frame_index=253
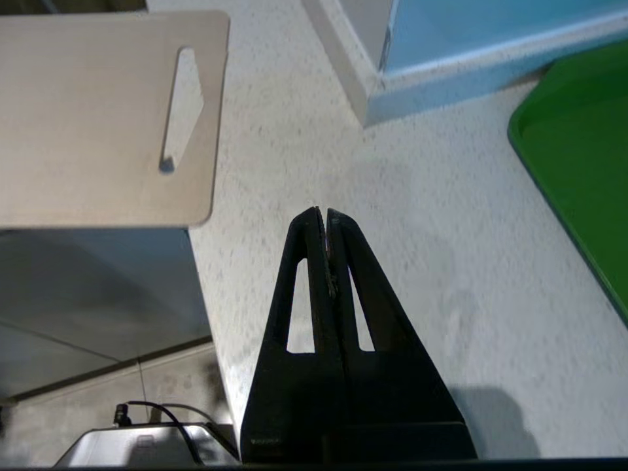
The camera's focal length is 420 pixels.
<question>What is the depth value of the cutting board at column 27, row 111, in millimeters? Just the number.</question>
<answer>387</answer>
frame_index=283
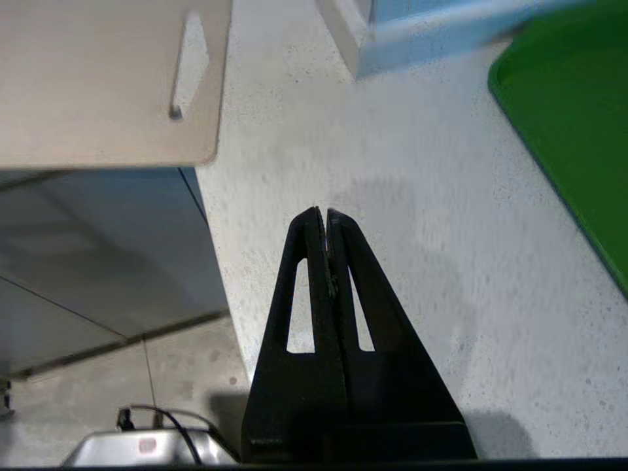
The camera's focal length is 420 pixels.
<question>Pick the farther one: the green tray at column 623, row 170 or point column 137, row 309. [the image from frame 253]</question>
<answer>point column 137, row 309</answer>
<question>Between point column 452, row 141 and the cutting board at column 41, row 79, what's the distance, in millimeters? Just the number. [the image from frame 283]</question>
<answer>415</answer>
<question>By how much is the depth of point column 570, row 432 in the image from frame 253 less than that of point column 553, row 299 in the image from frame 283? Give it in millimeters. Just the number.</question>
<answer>45</answer>
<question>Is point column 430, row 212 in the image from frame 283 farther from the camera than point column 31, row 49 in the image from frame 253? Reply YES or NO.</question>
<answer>NO.</answer>
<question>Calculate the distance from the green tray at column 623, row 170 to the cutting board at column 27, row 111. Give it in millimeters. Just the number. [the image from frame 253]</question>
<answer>544</answer>
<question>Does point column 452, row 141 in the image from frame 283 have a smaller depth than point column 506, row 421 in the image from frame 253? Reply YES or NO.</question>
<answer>NO.</answer>
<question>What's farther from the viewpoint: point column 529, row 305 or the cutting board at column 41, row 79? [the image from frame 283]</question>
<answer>cutting board at column 41, row 79</answer>
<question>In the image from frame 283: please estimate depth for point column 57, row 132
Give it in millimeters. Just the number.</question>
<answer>388</answer>
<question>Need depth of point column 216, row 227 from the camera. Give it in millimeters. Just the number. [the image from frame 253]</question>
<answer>347</answer>
